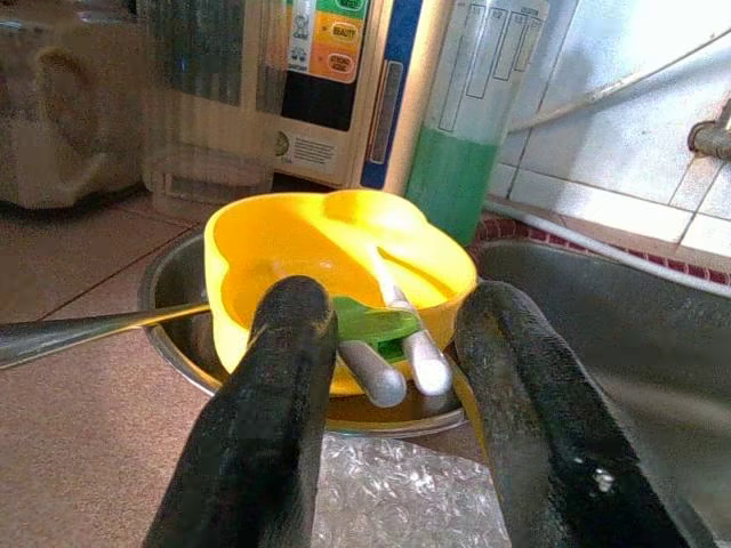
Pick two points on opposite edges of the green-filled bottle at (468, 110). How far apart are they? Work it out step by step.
Physical size ≈ 5.5 cm
Opposite edges: (430, 98), (507, 123)
Size in the image = sqrt((507 - 430)^2 + (123 - 98)^2) = 81 px
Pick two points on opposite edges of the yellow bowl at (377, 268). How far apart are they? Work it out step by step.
Physical size ≈ 10.6 cm
Opposite edges: (207, 287), (469, 258)
Size in the image = sqrt((469 - 207)^2 + (287 - 258)^2) = 264 px
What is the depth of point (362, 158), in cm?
33.7
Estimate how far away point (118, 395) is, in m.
0.17
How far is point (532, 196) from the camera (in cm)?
50.3
